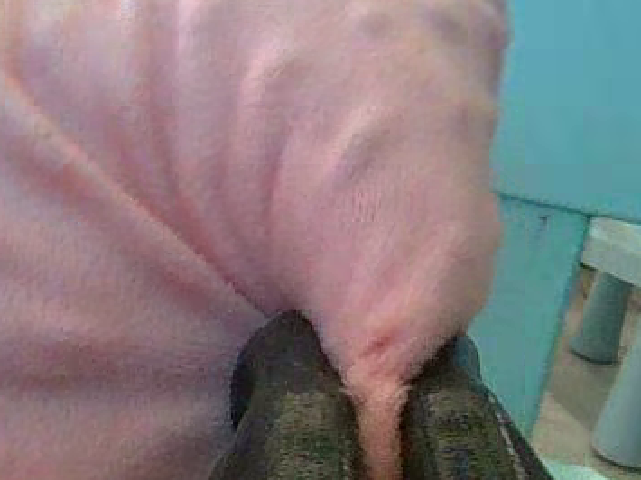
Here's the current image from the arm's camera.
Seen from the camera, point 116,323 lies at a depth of 99 mm.
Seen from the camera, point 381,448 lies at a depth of 70 mm.
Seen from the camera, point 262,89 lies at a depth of 106 mm.
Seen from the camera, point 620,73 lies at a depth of 335 mm.
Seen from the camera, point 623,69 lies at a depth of 334 mm.
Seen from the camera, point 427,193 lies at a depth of 88 mm.
